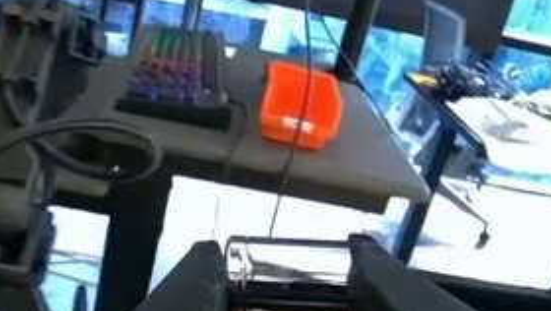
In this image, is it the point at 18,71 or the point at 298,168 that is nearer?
the point at 18,71

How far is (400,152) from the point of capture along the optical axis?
97.2cm

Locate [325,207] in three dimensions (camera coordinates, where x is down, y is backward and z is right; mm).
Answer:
(75, -929, 70)

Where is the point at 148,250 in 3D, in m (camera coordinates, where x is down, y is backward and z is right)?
(0.132, -0.873, -0.177)

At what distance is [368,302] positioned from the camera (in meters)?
0.086

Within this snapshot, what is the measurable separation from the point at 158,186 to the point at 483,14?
2.817 m

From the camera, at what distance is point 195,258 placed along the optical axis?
0.097 meters

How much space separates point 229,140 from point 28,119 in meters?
0.489

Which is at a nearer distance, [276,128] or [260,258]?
[260,258]

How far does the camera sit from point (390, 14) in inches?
128.09

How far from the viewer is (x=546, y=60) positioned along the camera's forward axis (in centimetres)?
346.5

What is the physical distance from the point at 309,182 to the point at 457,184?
270.3cm

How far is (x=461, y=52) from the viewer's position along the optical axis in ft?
9.227

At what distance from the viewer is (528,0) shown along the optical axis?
3356 mm

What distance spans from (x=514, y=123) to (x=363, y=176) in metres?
1.367

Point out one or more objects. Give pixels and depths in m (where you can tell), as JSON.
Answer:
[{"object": "keyboard", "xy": [176, 69], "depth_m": 0.972}, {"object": "desk", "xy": [156, 119]}]

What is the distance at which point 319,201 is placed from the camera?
855mm

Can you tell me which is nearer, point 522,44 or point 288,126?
point 288,126
